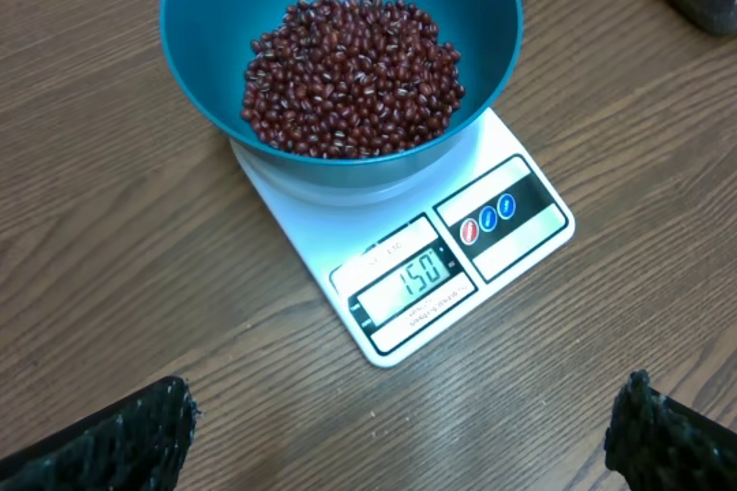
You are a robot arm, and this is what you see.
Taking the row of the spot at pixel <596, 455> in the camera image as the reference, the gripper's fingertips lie above it.
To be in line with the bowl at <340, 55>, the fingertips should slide 3.7 cm left.
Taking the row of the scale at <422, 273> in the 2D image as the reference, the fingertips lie below it.
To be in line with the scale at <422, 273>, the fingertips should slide 0.8 cm right.
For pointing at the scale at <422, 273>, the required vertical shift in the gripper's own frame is down.
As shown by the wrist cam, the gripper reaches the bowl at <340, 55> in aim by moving up.
